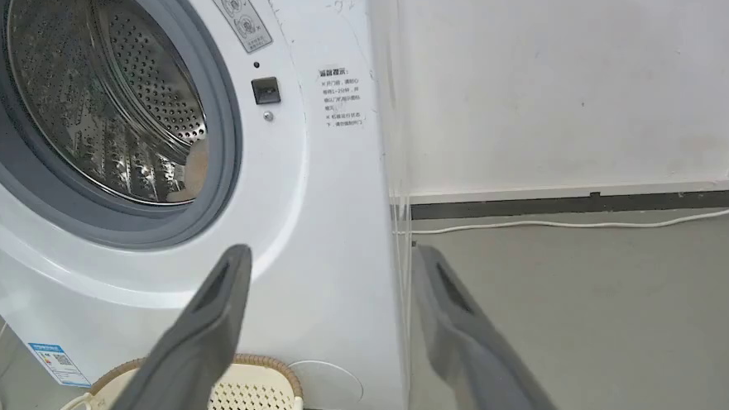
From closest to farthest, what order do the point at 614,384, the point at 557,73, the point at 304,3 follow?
the point at 304,3 → the point at 614,384 → the point at 557,73

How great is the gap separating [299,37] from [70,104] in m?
0.412

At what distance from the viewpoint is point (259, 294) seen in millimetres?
449

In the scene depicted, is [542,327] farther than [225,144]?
Yes

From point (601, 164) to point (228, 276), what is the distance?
961 mm

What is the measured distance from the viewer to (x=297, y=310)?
17.99 inches

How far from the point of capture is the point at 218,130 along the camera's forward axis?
368mm

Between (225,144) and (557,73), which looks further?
(557,73)

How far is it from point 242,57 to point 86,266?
0.368 m

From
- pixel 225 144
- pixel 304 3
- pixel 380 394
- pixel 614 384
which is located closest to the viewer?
pixel 304 3

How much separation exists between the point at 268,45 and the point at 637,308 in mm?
726

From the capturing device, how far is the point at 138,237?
0.454 m

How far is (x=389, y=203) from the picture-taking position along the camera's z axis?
376 mm

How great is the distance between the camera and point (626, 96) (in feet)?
2.699

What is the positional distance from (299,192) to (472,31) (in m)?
0.570

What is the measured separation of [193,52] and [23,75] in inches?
11.94

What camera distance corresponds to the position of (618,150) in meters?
0.875

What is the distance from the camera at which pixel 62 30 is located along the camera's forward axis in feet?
1.605

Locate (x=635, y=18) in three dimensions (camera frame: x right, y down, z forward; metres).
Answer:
(0.464, -0.320, 0.756)

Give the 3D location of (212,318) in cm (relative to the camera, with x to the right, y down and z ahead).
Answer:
(-3.1, 2.3, 7.8)

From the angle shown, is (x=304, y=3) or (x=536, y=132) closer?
(x=304, y=3)

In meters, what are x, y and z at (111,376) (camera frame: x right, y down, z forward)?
(-0.341, 0.231, 0.494)

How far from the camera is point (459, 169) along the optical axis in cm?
93.6
